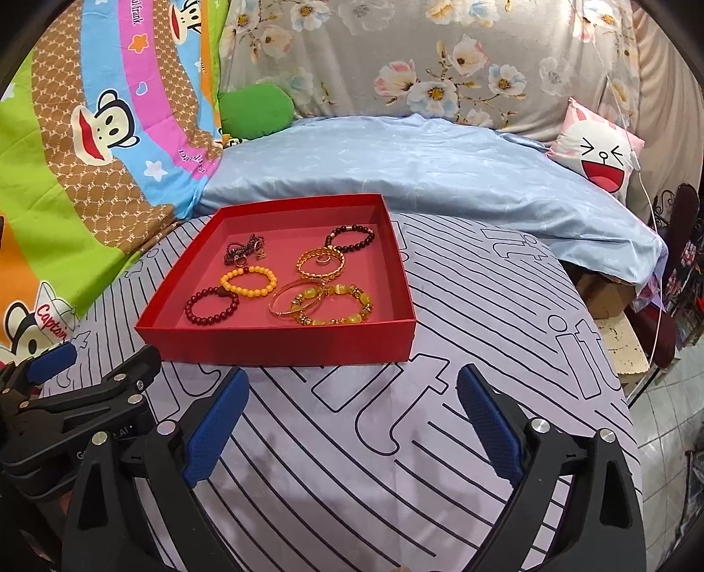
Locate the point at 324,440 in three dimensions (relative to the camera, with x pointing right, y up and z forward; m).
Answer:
(-0.021, -0.101, 0.171)

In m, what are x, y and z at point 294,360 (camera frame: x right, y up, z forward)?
(-0.047, -0.051, 0.208)

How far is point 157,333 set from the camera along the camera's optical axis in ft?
0.609

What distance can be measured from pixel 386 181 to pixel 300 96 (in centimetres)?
91.4

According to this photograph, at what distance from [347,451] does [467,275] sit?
228mm

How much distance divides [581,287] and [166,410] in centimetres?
74.1

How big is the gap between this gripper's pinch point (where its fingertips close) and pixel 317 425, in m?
0.080

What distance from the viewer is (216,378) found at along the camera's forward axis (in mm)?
207

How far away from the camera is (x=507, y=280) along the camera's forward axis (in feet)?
0.940

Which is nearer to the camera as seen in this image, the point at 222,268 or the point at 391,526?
the point at 391,526

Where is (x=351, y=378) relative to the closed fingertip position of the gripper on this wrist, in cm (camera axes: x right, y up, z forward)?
(-0.3, -2.8, 7.8)

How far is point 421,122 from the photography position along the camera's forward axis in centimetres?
92.6

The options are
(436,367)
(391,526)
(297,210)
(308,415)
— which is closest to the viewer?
(391,526)

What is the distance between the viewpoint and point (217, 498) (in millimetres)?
133

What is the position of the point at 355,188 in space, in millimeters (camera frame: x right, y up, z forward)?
(3, 191, 457)

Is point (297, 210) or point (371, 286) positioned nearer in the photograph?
point (371, 286)

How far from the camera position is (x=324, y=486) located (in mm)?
146

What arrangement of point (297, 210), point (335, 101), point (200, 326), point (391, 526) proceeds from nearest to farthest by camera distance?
point (391, 526) → point (200, 326) → point (297, 210) → point (335, 101)

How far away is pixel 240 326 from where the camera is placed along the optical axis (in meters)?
0.251

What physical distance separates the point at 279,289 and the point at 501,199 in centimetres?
41.4

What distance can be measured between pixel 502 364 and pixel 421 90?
1.158 metres

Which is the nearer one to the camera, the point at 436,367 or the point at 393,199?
the point at 436,367

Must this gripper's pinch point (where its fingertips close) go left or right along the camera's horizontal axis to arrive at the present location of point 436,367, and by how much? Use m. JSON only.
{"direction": "right", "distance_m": 0.066}

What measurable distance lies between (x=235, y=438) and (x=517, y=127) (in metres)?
1.363

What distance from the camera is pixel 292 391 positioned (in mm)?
200

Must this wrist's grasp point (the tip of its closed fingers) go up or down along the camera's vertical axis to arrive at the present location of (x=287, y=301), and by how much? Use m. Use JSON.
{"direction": "up", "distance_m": 0.031}

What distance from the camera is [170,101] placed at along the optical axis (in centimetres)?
47.4
